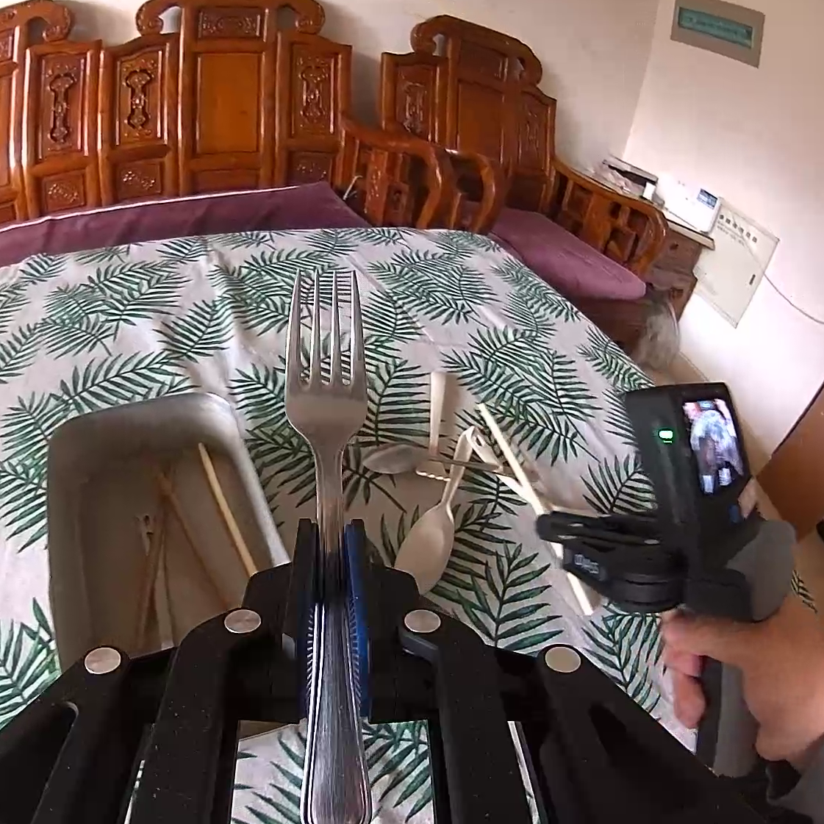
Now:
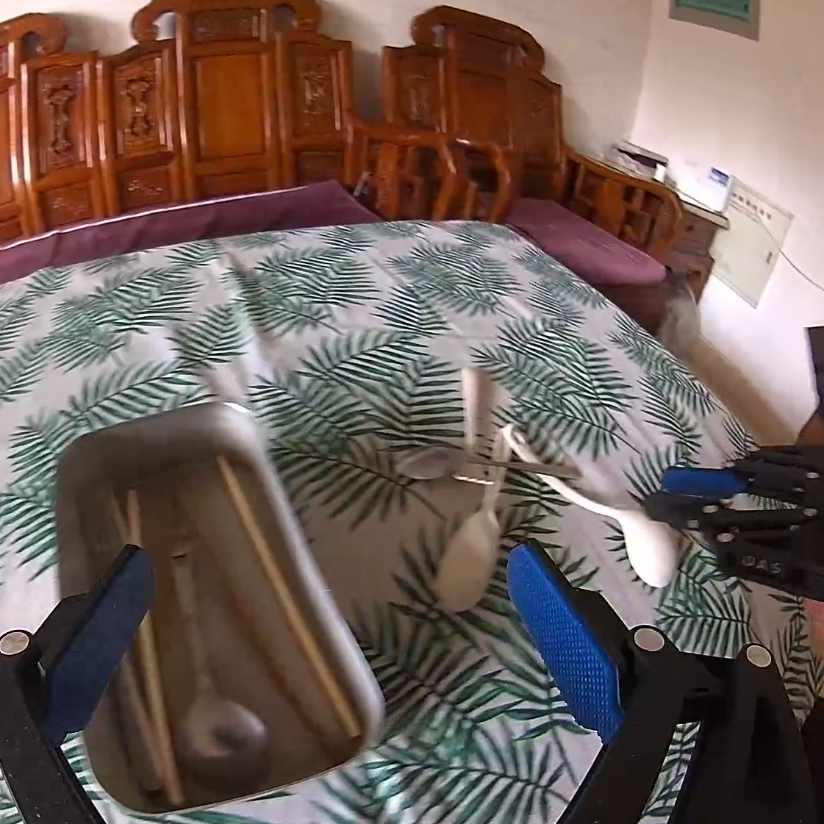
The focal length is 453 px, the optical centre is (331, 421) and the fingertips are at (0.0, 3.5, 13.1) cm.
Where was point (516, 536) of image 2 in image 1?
[471, 530]
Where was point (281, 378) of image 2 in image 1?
[260, 373]
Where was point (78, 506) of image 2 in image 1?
[66, 485]
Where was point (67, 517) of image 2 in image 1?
[56, 496]
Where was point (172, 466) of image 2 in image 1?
[154, 451]
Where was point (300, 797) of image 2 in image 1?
[262, 758]
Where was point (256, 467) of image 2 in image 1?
[233, 456]
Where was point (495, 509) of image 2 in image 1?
[452, 504]
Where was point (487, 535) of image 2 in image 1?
[444, 528]
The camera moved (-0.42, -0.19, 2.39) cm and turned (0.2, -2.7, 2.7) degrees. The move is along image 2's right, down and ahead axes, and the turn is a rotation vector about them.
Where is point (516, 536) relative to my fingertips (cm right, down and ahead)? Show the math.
In image 1: (471, 530)
Lens distortion: too large to triangulate
Depth by eye: about 26.9 cm
Right of the camera: about 12.0 cm
Down from the camera: about 7.4 cm
From the fingertips = (right, down, depth) - fingertips = (12.0, 7.4, 26.9) - (0.0, 3.5, 13.1) = (12.0, 3.9, 13.8) cm
If I closed now, would that point be between the fingertips? no
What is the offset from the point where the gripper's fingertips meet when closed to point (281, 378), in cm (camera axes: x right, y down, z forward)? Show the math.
In image 1: (260, 373)
Lens distortion: small
Without the rotation = (260, 373) rotated by (-0.2, 2.7, -2.7) degrees = (280, 378)
Shift in x = 280 - 281 = -1 px, too small to triangulate
Depth by eye: about 36.6 cm
Right of the camera = (x - centre x) * depth / focal length = (281 - 331) * 36.6 / 453 = -4.0 cm
Down from the camera = (y - centre y) * depth / focal length = (378 - 421) * 36.6 / 453 = -3.5 cm
From the fingertips = (right, down, depth) - fingertips = (-4.0, -3.5, 36.6) - (0.0, 3.5, 13.1) = (-4.0, -7.0, 23.5) cm
If I closed now, would that point be between the fingertips? no
